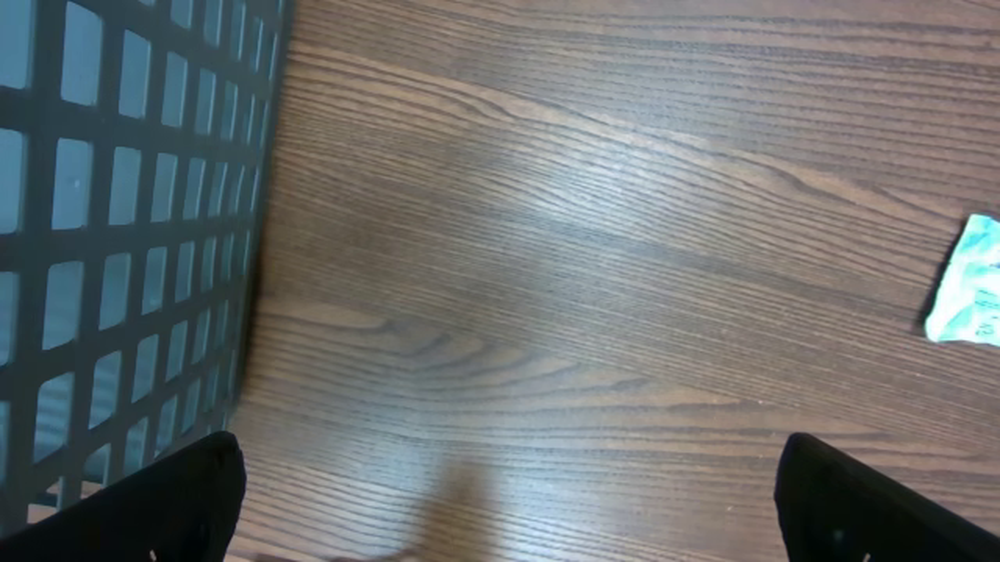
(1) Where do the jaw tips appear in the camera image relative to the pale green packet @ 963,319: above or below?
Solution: Below.
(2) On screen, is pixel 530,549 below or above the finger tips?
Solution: Below.
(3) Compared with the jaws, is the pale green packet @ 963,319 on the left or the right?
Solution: Right.
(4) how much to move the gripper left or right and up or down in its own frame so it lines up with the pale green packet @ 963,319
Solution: Right: 31.9 centimetres, down: 10.4 centimetres.
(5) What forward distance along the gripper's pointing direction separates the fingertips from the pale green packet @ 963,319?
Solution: Around 23.1 centimetres.
